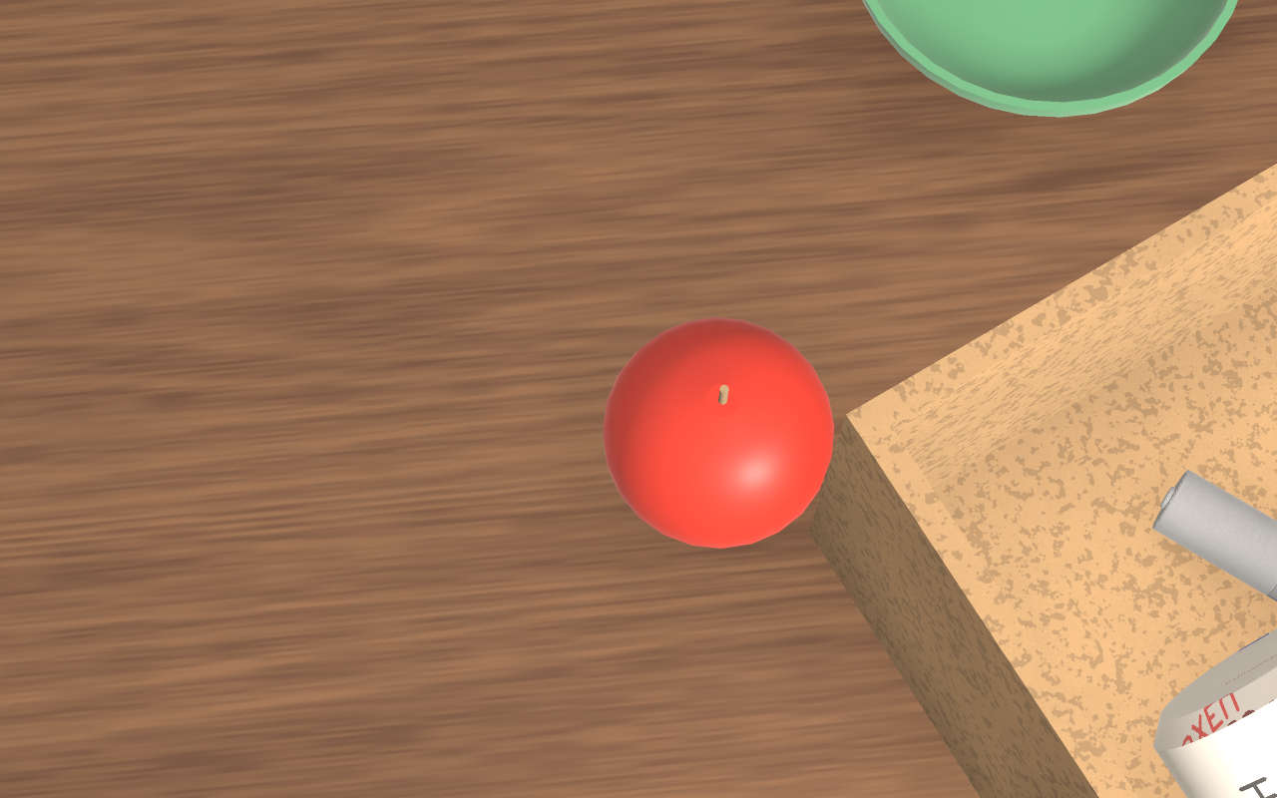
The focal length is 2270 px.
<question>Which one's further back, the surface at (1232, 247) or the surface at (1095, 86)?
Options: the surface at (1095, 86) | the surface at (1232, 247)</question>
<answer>the surface at (1095, 86)</answer>
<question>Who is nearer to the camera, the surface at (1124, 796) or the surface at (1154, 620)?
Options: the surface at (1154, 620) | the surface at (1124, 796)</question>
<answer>the surface at (1124, 796)</answer>
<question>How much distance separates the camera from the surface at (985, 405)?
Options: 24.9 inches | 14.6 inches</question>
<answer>24.9 inches</answer>
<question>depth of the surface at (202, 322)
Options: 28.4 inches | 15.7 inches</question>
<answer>28.4 inches</answer>
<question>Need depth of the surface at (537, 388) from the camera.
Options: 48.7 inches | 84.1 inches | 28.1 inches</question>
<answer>28.1 inches</answer>
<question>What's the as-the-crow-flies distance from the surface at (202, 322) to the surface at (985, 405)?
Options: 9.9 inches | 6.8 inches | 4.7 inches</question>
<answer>9.9 inches</answer>
